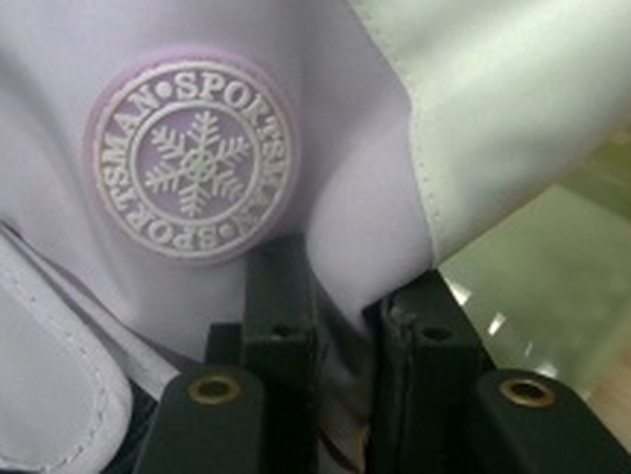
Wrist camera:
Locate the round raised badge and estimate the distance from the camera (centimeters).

(194, 156), 8 centimeters

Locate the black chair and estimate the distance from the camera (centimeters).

Not visible

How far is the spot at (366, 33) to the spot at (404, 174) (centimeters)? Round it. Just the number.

2

